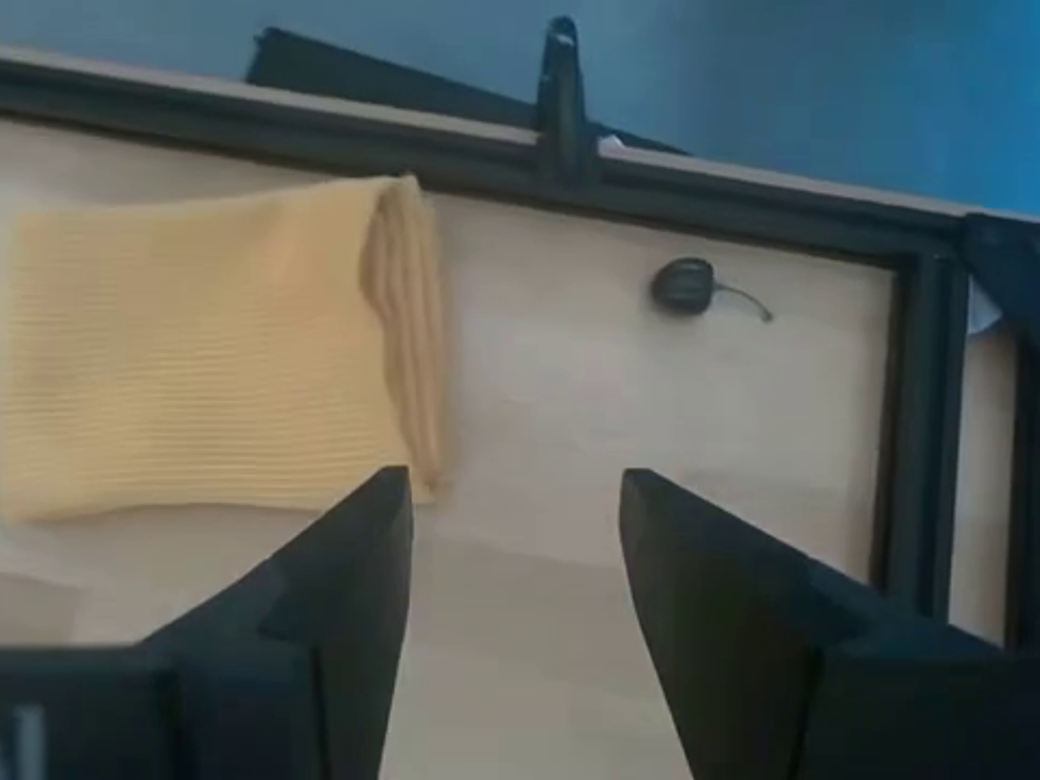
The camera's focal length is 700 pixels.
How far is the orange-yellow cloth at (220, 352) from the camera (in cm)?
27.3
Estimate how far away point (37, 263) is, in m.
0.269
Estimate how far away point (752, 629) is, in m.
0.071
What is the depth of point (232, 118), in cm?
31.0
